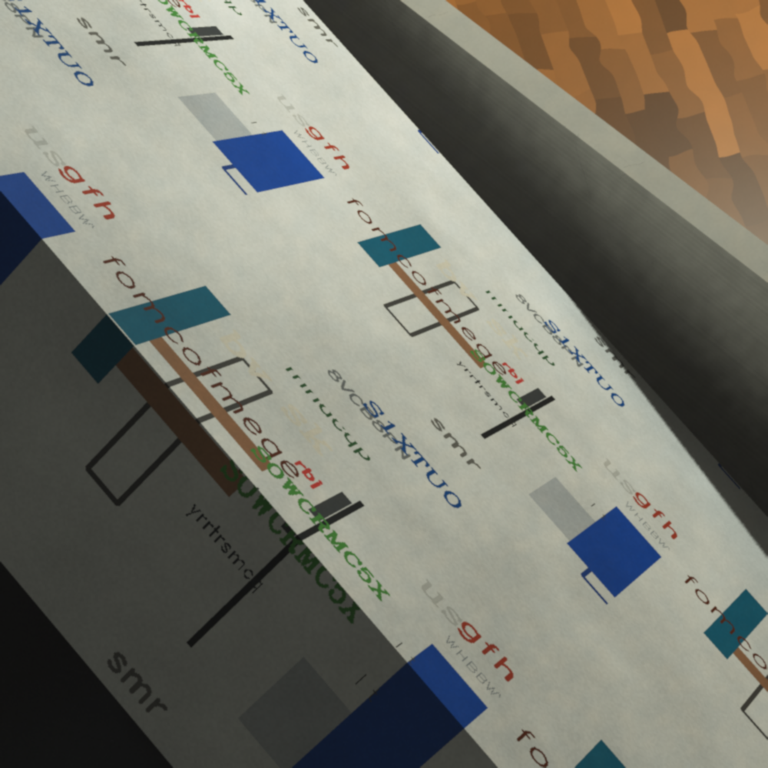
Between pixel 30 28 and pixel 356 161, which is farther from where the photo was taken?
pixel 356 161

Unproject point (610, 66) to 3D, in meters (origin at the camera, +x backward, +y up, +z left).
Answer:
(-0.797, 0.108, -0.077)

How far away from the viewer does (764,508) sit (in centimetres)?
65.7

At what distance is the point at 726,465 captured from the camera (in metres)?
0.659

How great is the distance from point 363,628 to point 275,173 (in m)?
0.147

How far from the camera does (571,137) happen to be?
2.040 ft

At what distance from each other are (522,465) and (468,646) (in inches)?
3.33

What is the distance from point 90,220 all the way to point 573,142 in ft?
0.664

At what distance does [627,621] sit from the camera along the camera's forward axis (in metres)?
0.500

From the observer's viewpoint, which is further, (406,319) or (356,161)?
(356,161)

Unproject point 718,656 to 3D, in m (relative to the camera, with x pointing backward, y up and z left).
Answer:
(-0.521, -0.060, -0.074)

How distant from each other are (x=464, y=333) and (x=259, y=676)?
0.139 m

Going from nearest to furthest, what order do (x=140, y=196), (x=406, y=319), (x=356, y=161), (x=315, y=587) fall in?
(x=315, y=587)
(x=140, y=196)
(x=406, y=319)
(x=356, y=161)

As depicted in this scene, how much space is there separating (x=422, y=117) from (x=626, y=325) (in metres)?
0.085

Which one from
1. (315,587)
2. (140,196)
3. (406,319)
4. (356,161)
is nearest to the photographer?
(315,587)

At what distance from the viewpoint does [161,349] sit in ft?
1.434

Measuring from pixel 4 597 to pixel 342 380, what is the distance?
7.52 inches

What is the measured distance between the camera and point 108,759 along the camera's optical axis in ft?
1.943

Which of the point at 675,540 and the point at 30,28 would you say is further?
the point at 675,540

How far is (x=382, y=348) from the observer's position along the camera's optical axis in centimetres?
50.9

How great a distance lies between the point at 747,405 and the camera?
2.074 feet

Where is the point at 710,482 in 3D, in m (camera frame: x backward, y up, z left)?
(-0.595, -0.025, -0.083)

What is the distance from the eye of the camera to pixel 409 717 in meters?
0.422
